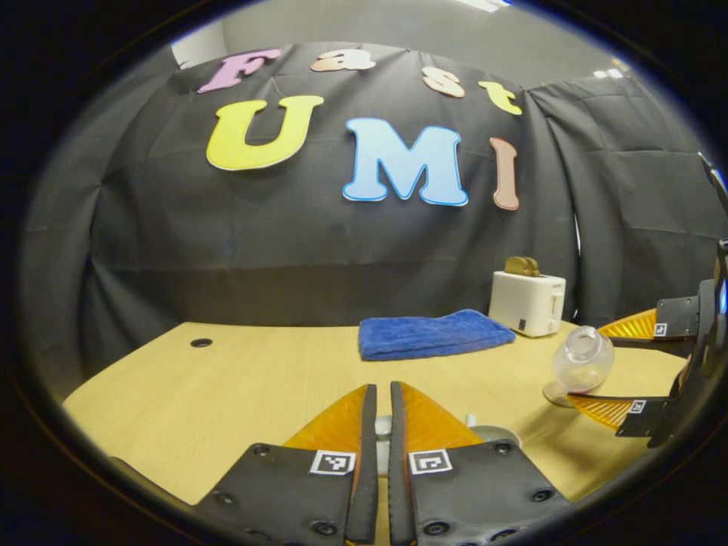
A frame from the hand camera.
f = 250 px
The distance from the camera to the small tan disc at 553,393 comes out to 9.7 inches.
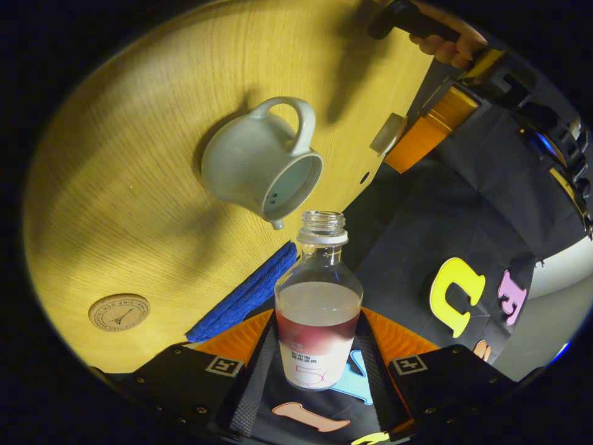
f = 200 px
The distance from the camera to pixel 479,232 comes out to 23.5 inches.
